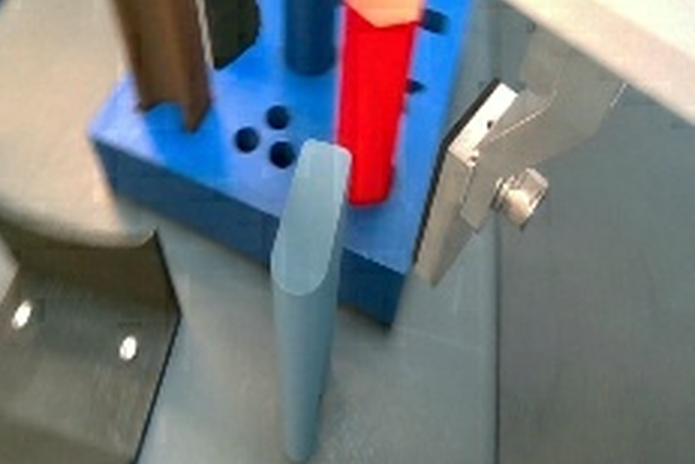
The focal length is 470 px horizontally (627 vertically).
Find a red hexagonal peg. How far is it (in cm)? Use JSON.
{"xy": [383, 4], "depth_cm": 22.5}
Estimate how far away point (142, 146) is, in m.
0.32
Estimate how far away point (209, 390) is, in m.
0.30
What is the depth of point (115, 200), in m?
0.36
